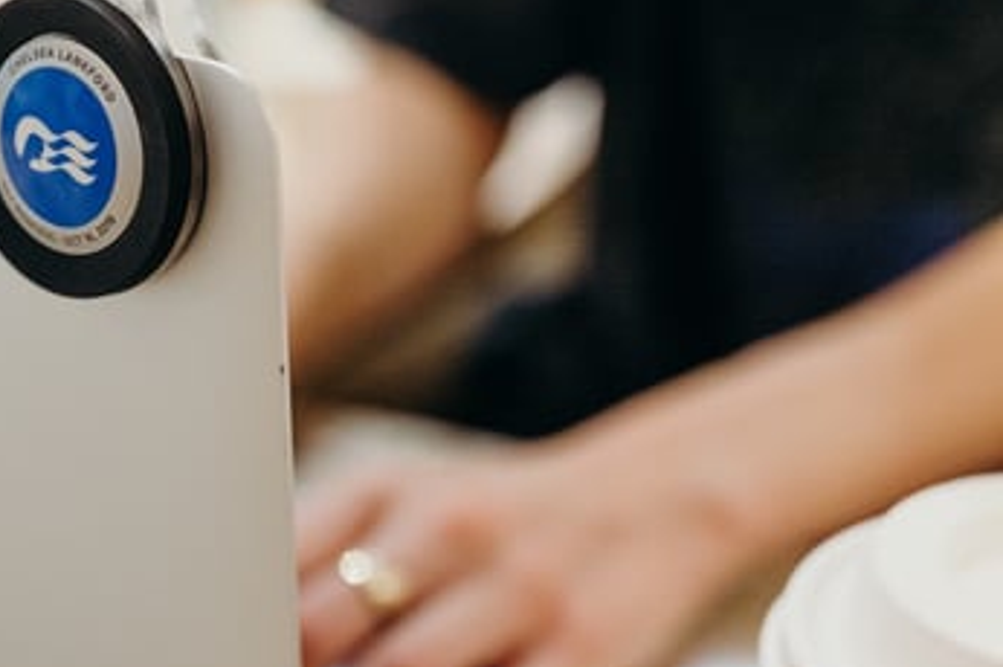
Which is the more faraway one, pixel column 587, row 532 or the black sticker ring at column 76, row 143?
pixel column 587, row 532
How far apart are the blue sticker at column 59, row 149 and the black sticker ring at column 76, row 143 in real space, point to point, in mm? A rough figure will do. Don't use digits.
five millimetres
Which has the larger distance to the camera, the blue sticker at column 59, row 149 or pixel column 737, row 494?
pixel column 737, row 494
is the camera less than 1000 millimetres away from pixel column 195, row 459
yes
What's the z-distance of pixel column 250, row 303 from the camera, in mm? A rough figure will do. Don't use digits.
five hundred twenty-four millimetres
